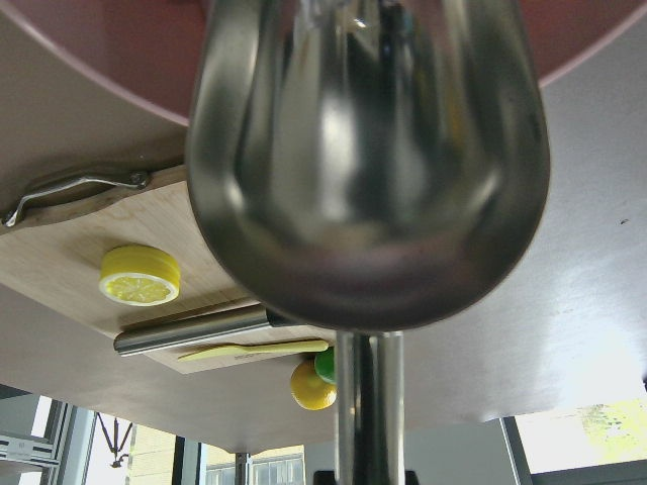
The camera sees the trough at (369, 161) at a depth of 0.08 m.
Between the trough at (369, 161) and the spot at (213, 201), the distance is 0.04 m.
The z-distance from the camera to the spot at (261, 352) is 0.54 m.
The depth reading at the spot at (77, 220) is 0.32 m.
